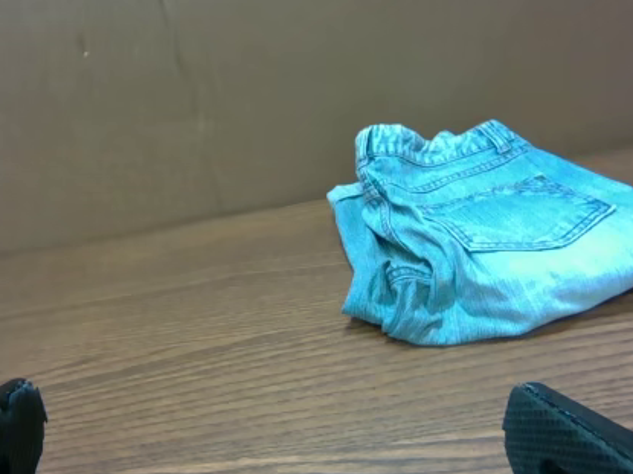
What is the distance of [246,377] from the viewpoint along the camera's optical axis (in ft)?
1.23

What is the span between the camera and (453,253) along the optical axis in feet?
1.27

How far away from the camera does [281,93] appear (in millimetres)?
574

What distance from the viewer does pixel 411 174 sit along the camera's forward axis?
501 millimetres

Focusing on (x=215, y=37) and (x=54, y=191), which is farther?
(x=54, y=191)

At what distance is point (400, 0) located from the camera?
53.2cm

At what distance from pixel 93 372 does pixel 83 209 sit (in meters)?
0.30

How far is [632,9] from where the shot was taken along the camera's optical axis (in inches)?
21.75

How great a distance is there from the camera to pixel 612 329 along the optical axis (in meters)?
0.36

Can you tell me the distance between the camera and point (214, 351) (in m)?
0.41

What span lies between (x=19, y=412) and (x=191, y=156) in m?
0.55

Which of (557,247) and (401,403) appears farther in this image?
(557,247)

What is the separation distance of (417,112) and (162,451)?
18.02 inches

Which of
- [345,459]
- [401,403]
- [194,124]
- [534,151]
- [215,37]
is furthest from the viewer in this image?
[194,124]

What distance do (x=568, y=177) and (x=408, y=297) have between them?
20.0 cm

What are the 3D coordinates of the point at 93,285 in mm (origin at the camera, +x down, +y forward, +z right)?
(55, 541, -252)

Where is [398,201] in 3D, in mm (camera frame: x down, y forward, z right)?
(-33, 466, 75)

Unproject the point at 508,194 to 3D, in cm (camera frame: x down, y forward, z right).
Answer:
(-3.8, 45.4, 16.9)

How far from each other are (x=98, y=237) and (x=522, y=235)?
524mm

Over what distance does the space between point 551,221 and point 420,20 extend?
277mm

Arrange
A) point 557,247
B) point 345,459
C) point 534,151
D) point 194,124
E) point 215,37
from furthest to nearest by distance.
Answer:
point 194,124, point 215,37, point 534,151, point 557,247, point 345,459

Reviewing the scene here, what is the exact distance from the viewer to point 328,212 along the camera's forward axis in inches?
23.86

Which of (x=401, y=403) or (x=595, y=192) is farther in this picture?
(x=595, y=192)
